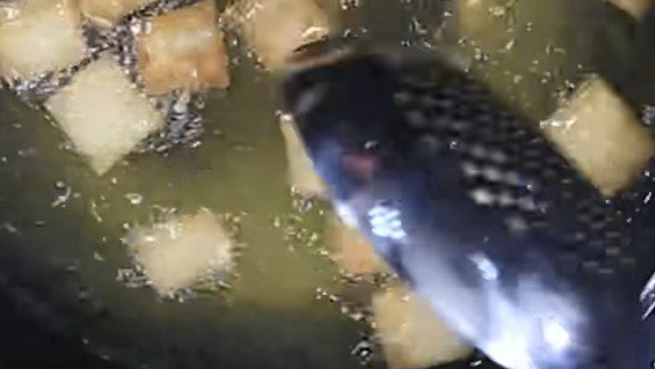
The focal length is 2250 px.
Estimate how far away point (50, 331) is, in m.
0.748
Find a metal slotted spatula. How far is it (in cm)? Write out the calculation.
Pixel: (472, 213)
Opposite edges: (301, 51), (627, 363)
Span in the image = sqrt((627 - 301)^2 + (363 - 51)^2) = 451 px
True span ≈ 13.0 cm
Depth = focal length * true span / span in the image = 2250 * 13.0 / 451 = 64.9 cm
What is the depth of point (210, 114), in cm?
74.1
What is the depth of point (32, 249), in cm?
74.5
